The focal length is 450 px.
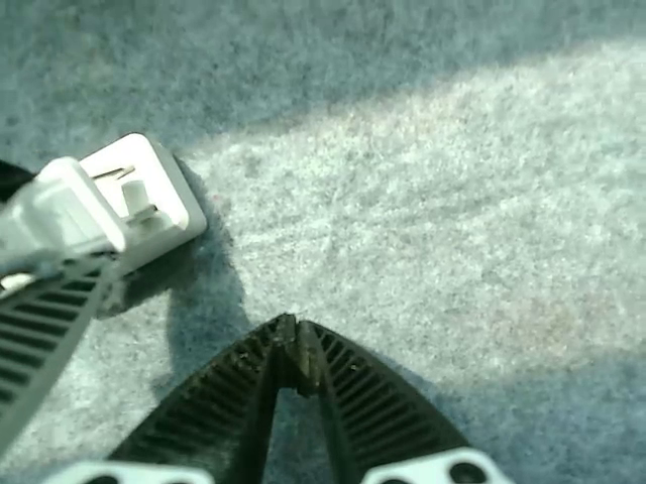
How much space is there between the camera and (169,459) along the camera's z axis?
7.1 centimetres

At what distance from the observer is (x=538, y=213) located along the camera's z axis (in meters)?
0.131

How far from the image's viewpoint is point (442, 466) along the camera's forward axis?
0.070 meters

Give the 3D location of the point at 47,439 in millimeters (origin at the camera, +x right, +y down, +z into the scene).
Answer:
(-87, 60, 138)

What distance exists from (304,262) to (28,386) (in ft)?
0.256

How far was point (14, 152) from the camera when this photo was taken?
141 mm

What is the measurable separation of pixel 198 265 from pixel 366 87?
0.073 meters

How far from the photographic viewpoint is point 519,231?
5.15 inches

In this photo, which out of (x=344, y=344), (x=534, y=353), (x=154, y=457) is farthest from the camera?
(x=534, y=353)

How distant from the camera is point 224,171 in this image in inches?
5.37

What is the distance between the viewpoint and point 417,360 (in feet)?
0.431

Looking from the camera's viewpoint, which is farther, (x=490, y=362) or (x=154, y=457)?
(x=490, y=362)

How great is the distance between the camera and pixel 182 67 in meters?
0.138

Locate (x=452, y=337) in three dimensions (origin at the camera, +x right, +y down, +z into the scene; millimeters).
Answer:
(34, 27, 131)

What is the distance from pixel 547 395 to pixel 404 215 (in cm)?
6.5

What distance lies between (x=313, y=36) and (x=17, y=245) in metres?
0.096

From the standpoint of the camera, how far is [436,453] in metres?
0.074

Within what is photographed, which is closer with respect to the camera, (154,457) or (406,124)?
(154,457)

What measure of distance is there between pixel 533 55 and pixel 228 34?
0.295 feet

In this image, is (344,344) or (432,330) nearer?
(344,344)

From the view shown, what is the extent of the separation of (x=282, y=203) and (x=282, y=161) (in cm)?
1.2

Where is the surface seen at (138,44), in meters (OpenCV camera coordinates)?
(-0.060, -0.060, 0.139)

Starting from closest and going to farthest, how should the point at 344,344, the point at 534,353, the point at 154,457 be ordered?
the point at 154,457
the point at 344,344
the point at 534,353
